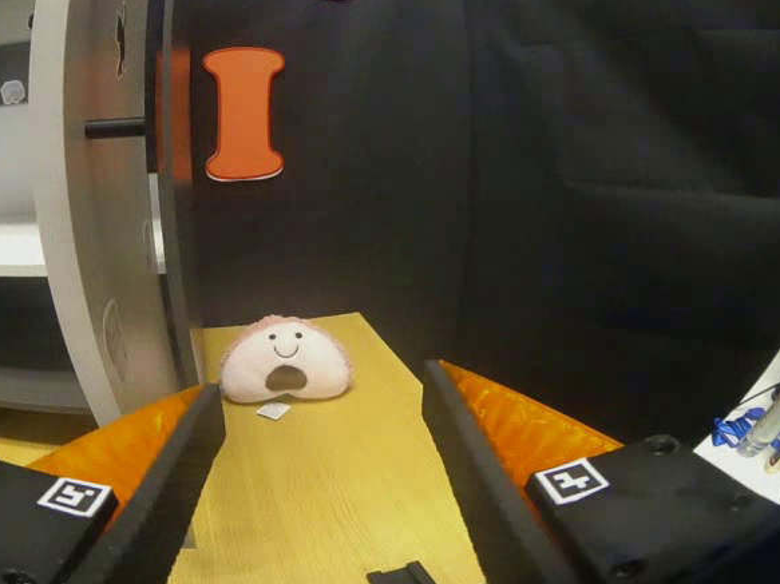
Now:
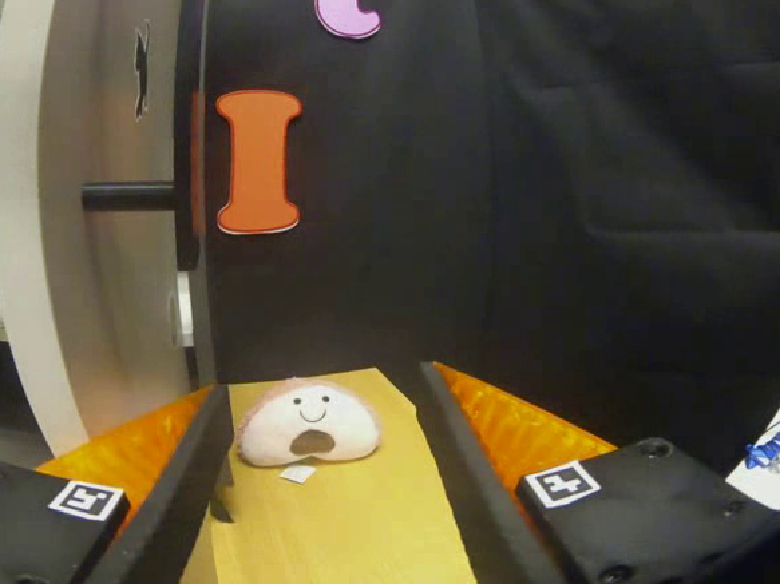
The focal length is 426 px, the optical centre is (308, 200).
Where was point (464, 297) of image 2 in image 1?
[445, 247]
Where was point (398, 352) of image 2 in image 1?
[377, 298]
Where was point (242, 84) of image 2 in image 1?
[228, 42]
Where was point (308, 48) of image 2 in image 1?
[291, 8]
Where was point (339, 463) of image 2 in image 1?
[311, 401]
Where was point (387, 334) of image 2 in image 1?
[366, 280]
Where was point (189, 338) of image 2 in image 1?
[161, 265]
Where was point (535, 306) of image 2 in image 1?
[513, 258]
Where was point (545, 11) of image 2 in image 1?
out of view
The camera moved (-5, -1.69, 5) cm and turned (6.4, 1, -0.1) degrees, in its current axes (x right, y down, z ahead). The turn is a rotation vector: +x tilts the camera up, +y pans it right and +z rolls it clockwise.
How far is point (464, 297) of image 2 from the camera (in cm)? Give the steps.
In image 1: (445, 247)
Lens distortion: too large to triangulate
Estimated depth: about 92.5 cm
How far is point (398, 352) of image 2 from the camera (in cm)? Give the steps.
In image 1: (377, 298)
Lens distortion: too large to triangulate
Estimated depth: about 89.7 cm
